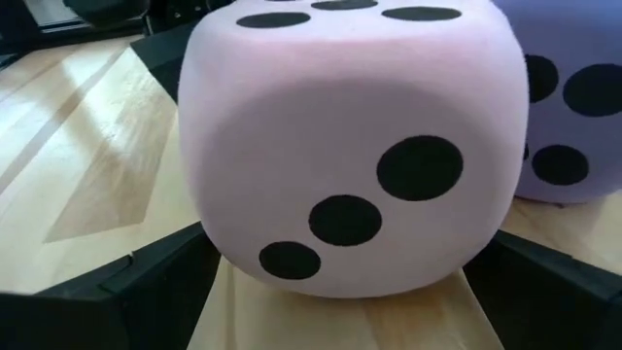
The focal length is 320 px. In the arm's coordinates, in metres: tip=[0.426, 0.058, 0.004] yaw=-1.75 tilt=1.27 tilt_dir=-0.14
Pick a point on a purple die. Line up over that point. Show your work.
Purple die: pixel (570, 107)
Where the gripper would land: (341, 229)
Offset right in the picture ≈ 0.075 m
Offset up in the picture ≈ 0.017 m
Picture right, in the arm's axes = (cos(yaw), sin(yaw)) = (cos(-1.75), sin(-1.75)) = (-0.178, -0.984)
Picture up, in the arm's axes = (-sin(yaw), cos(yaw)) = (0.984, -0.178)
Move = offset right · picture right + offset up · picture up = 0.075 · (-0.178, -0.984) + 0.017 · (0.984, -0.178) = (0.003, -0.077) m
Target = tip + move = (0.426, 0.058) + (0.003, -0.077) = (0.429, -0.019) m
Distance to move = √(0.003² + (-0.077)²) = 0.077 m
Already lined up (within 0.02 m)? 0.077 ≥ 0.02, so no
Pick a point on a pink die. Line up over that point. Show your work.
Pink die: pixel (351, 146)
Where the gripper would land: (341, 229)
Offset right in the picture ≈ 0.003 m
Offset up in the picture ≈ -0.023 m (as if seen from straight overhead; perspective puts the point's pixel above the landing spot)
Picture right, in the arm's axes = (cos(yaw), sin(yaw)) = (cos(-1.75), sin(-1.75)) = (-0.178, -0.984)
Picture up, in the arm's axes = (-sin(yaw), cos(yaw)) = (0.984, -0.178)
Move = offset right · picture right + offset up · picture up = 0.003 · (-0.178, -0.984) + (-0.023) · (0.984, -0.178) = (-0.023, 0.001) m
Target = tip + move = (0.426, 0.058) + (-0.023, 0.001) = (0.403, 0.059) m
Distance to move = √((-0.023)² + 0.001²) = 0.023 m
Already lined up (within 0.02 m)? 0.023 ≥ 0.02, so no
